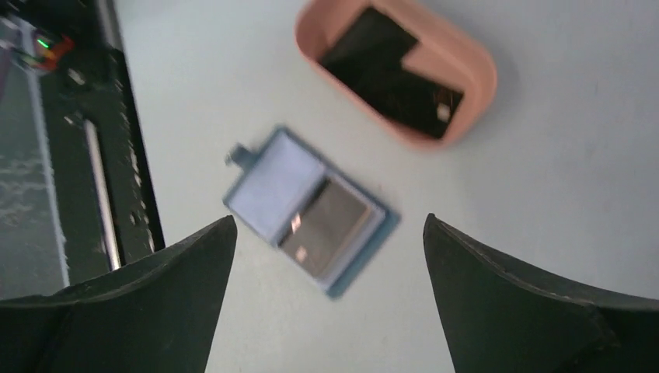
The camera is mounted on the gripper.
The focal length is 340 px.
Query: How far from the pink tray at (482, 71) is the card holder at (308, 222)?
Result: Roughly 21 cm.
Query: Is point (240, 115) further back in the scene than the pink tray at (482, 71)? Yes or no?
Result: Yes.
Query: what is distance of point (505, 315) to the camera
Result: Roughly 8 cm.
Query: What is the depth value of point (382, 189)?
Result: Roughly 33 cm.
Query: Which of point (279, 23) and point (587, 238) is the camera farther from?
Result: Point (279, 23).
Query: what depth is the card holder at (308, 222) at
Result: Roughly 33 cm.
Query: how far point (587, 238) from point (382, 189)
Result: Roughly 18 cm.
